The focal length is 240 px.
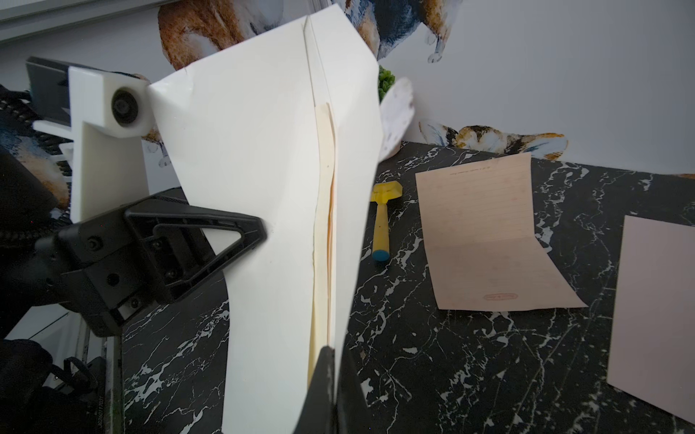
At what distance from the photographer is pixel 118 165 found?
0.476 ft

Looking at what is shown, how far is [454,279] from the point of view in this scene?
0.311 m

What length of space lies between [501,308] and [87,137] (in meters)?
0.366

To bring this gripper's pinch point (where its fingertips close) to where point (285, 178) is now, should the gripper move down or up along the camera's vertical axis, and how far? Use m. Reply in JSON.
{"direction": "up", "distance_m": 0.075}

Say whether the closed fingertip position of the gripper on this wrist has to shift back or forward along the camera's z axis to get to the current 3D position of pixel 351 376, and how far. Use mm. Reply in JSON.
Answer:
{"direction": "back", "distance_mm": 20}

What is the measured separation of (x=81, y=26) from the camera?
0.402 meters

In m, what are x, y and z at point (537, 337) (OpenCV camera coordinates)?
(0.199, 0.109, 0.240)

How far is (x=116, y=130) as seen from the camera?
0.433ft

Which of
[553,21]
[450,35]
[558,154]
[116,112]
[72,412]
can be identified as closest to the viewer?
[116,112]

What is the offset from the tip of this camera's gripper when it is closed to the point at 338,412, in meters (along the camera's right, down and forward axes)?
(0.000, -0.003, -0.031)

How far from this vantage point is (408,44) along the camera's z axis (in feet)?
1.745

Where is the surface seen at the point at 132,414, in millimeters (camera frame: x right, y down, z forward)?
(-250, 223, 297)

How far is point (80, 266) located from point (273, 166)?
0.111m

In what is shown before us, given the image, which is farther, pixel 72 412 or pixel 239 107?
pixel 72 412

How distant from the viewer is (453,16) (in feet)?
1.462

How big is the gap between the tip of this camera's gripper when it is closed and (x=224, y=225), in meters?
0.100

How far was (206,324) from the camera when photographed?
36.9 centimetres

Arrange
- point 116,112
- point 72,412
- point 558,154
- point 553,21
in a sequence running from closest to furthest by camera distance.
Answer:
point 116,112 → point 72,412 → point 553,21 → point 558,154

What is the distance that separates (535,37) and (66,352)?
901 millimetres

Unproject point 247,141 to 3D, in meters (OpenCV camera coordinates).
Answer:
(-0.056, -0.045, 0.152)

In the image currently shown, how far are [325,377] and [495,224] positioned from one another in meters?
0.335

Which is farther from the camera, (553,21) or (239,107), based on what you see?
(553,21)

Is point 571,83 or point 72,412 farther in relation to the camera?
point 571,83

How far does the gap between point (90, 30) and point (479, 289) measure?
2.323ft

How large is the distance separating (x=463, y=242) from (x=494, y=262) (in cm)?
4.5

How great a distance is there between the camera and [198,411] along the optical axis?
0.915ft

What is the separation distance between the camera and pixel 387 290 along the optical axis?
326 mm
